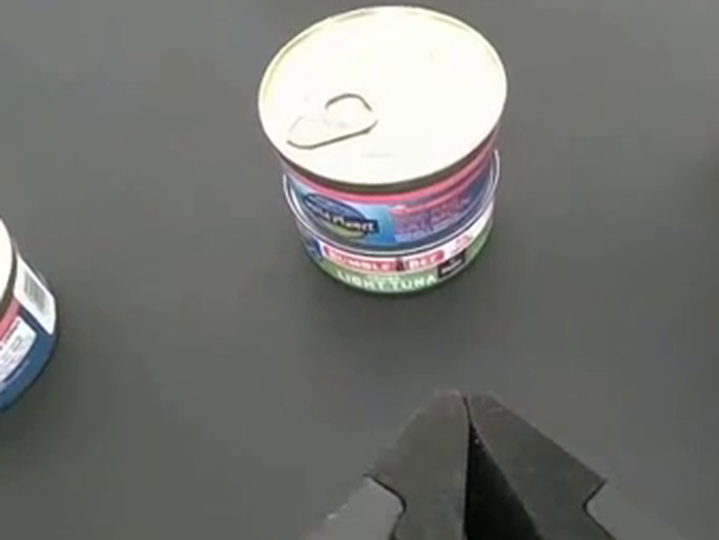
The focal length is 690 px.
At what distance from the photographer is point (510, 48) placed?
13.99 inches

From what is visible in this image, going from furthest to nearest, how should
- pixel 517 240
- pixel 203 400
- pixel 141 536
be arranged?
pixel 517 240 > pixel 203 400 > pixel 141 536

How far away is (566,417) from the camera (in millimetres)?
246

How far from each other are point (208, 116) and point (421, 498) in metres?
0.309

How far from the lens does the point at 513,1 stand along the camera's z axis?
37.5 centimetres

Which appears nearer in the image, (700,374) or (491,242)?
(700,374)

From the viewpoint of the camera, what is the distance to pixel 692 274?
0.272 meters

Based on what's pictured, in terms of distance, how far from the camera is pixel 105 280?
30.3 centimetres

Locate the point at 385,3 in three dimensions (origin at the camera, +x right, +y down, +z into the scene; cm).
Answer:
(1.5, -14.6, 38.4)

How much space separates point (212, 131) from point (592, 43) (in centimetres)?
19.7

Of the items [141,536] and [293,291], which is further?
[293,291]

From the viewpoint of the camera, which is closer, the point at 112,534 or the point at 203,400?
the point at 112,534

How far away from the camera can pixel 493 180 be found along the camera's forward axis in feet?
0.863

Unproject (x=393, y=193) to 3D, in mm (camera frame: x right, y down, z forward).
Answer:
(11, -25, 225)

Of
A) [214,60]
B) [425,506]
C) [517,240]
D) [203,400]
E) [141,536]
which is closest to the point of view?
[425,506]

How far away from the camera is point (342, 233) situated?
0.252m

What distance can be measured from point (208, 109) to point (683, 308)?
241mm

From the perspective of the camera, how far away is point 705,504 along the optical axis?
22.4 centimetres

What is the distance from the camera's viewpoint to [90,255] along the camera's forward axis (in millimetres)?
312

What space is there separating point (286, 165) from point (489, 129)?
6.9 cm

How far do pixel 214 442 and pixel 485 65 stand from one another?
16.8 cm

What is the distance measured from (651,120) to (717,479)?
169mm

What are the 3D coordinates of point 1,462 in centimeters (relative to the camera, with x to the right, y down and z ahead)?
(-13.4, 7.2, 26.3)
